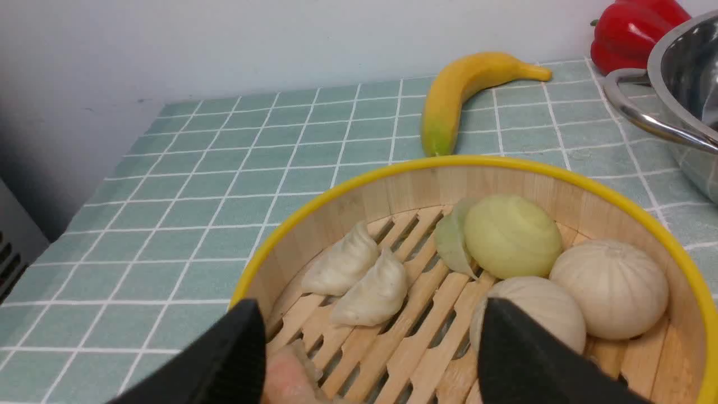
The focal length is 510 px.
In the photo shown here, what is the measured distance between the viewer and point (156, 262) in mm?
388

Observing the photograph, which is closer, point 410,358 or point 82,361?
point 410,358

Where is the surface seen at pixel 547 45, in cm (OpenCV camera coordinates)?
(19.1, -16.8, 52.4)

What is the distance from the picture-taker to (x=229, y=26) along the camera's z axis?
1.795 feet

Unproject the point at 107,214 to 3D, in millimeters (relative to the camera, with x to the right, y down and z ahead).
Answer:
(-225, 6, 451)

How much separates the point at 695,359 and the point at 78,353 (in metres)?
0.349

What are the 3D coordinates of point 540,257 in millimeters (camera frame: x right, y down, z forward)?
(95, 26, 269)

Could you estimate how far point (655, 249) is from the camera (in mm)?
253

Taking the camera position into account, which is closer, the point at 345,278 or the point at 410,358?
the point at 410,358

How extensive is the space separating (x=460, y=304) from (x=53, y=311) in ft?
0.953

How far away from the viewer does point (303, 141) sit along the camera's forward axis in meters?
0.490

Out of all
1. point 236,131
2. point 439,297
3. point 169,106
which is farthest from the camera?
point 169,106

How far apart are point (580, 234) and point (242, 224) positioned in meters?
0.249

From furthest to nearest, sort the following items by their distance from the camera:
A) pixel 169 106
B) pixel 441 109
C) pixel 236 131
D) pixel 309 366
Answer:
pixel 169 106
pixel 236 131
pixel 441 109
pixel 309 366

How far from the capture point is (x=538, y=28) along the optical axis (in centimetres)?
51.5

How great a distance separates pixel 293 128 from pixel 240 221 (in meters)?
0.141

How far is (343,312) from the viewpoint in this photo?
278 millimetres

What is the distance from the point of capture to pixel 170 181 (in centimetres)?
47.4

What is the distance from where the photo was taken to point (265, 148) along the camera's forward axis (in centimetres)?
49.2

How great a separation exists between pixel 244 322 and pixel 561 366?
59mm

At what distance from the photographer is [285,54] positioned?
0.563 metres

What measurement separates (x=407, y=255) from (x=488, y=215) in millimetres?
65

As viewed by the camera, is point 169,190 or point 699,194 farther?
point 169,190
